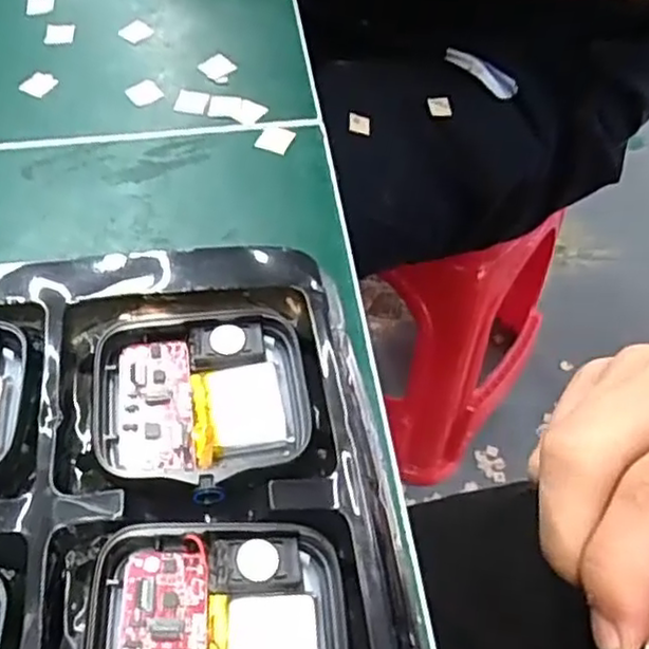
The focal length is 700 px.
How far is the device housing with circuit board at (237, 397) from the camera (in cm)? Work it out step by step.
Edge pixels: (91, 400), (310, 402)
Real size ~ 4.4 cm
Apparent size = sqrt((310 - 91)**2 + (402 - 400)**2) = 219 px
Distance = focal length * real size / apparent size = 700 * 4.4 / 219 = 14.1 cm
